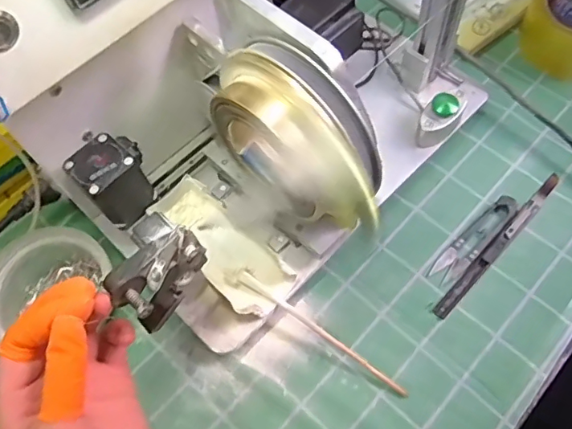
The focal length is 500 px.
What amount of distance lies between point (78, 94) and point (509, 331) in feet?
1.22

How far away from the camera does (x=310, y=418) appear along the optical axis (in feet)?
1.24

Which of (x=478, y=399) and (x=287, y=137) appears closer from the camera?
(x=287, y=137)

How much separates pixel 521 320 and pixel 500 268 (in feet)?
0.15

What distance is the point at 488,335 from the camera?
15.64 inches

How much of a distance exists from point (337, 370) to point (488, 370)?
115 mm

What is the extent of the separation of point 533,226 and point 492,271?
0.06m

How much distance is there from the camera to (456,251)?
42.8 centimetres

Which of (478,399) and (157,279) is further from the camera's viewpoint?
(478,399)

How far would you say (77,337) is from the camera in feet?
0.90

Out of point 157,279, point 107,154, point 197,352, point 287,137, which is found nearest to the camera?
point 287,137

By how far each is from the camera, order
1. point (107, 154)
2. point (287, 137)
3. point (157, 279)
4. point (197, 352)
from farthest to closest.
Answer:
point (197, 352), point (107, 154), point (157, 279), point (287, 137)

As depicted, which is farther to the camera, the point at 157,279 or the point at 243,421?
the point at 243,421

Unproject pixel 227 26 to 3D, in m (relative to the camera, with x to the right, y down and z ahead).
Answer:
(-0.037, -0.120, 0.323)

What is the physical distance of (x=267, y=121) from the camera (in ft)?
0.88

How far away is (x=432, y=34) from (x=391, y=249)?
0.19m

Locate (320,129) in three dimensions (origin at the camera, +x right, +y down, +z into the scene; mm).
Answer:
(17, -43, 256)

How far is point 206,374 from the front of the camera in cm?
40.0

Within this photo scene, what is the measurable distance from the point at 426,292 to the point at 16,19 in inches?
13.42

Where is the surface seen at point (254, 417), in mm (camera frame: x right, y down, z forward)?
(-24, 155, 385)

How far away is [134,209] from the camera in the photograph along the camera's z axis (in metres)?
0.40

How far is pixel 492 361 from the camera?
0.39m

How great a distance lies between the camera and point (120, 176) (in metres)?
0.37
